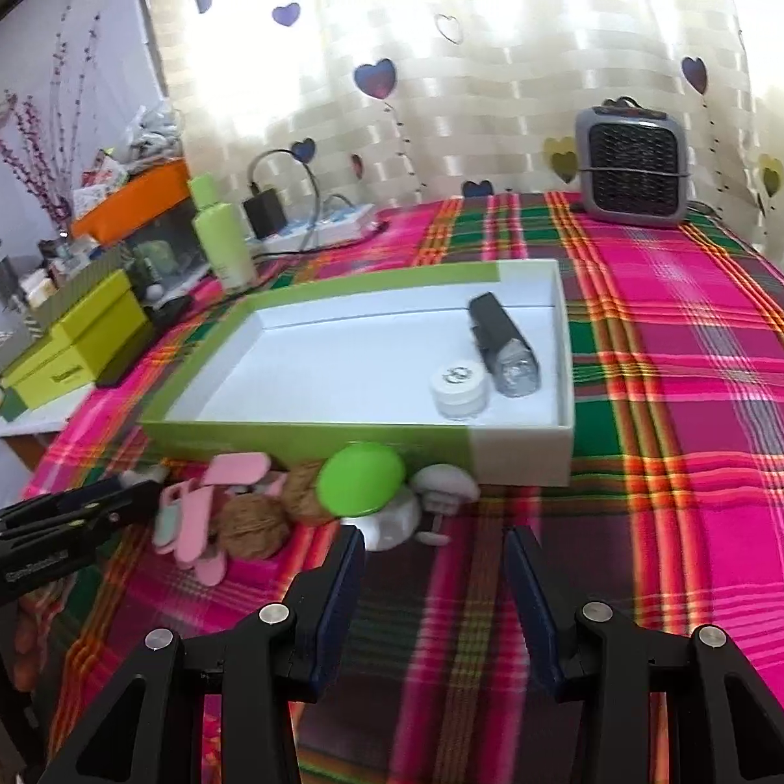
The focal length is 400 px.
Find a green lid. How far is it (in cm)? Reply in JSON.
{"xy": [363, 476], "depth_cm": 14.4}
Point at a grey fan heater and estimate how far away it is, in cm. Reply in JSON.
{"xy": [634, 174], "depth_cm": 29.4}
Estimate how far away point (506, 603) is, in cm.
13.0
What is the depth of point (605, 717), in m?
0.048
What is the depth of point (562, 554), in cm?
13.7
